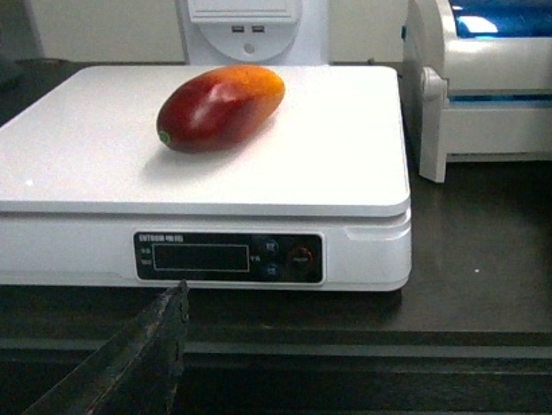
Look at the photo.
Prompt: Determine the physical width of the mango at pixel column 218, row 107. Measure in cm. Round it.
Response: The mango at pixel column 218, row 107 is roughly 6 cm across.

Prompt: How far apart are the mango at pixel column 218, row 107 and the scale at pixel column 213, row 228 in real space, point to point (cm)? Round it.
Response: In the real scene, the mango at pixel column 218, row 107 and the scale at pixel column 213, row 228 are separated by 9 cm, point to point.

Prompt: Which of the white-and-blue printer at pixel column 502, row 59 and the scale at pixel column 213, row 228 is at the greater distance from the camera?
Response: Of the white-and-blue printer at pixel column 502, row 59 and the scale at pixel column 213, row 228, the one farther from the camera is the white-and-blue printer.

